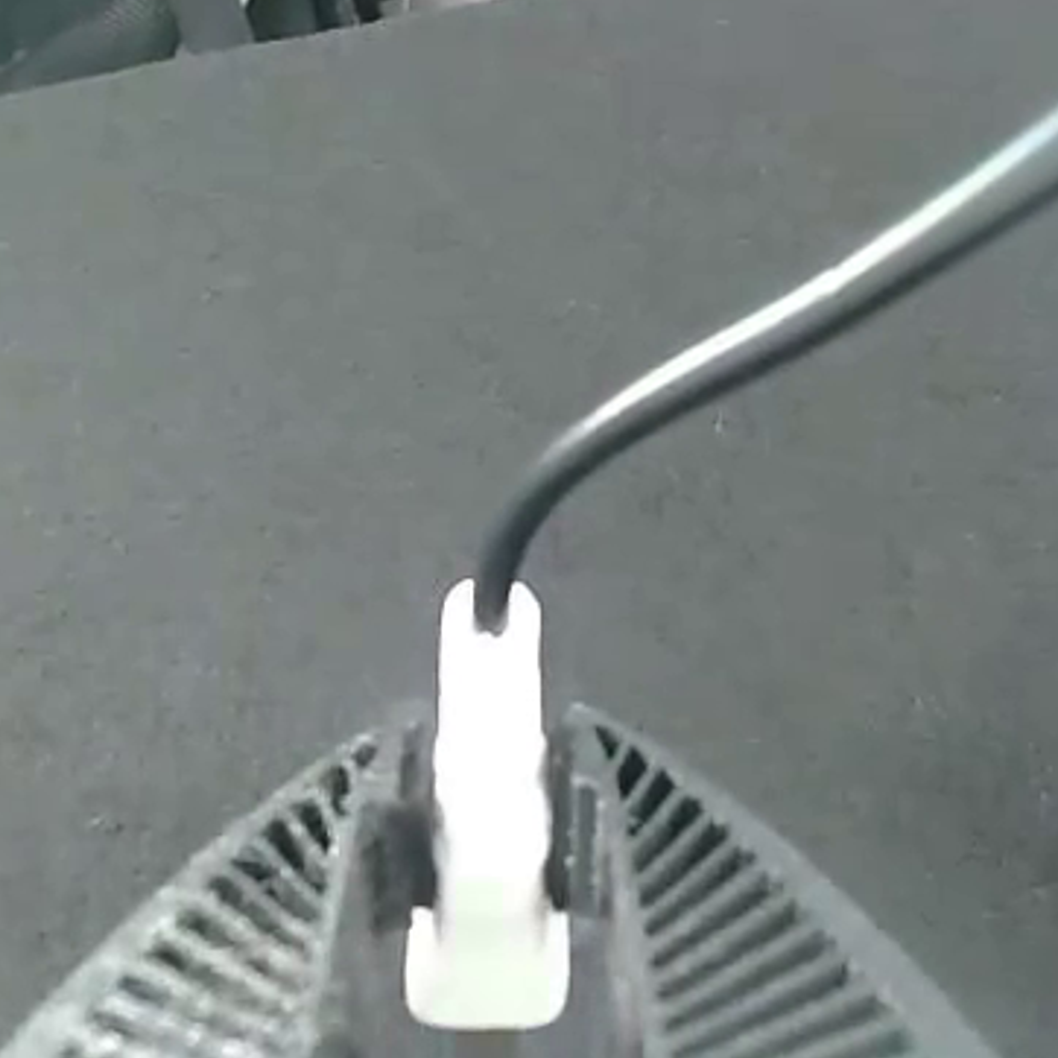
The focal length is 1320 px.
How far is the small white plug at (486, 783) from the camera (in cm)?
13.6
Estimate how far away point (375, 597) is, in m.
0.278
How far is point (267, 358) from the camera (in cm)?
32.4
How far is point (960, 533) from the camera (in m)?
0.262
